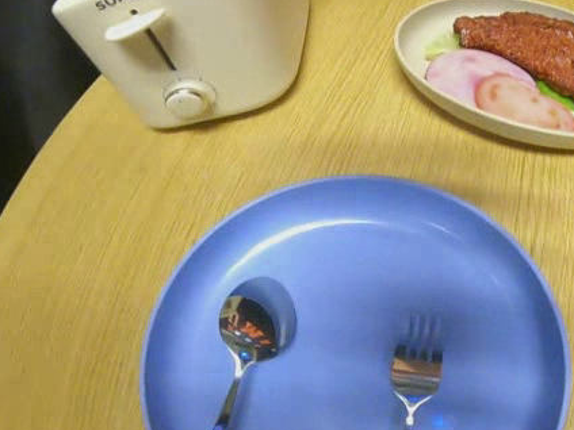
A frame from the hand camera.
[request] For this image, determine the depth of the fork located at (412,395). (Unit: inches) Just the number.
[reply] 7.2
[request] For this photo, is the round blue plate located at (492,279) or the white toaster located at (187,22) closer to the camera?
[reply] round blue plate
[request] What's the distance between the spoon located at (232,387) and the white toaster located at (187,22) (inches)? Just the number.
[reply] 9.5
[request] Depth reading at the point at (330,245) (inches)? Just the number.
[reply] 9.5
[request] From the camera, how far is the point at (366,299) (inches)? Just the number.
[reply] 8.6
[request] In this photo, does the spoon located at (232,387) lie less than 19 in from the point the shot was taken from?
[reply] yep
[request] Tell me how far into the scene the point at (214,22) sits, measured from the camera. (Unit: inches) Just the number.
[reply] 9.8
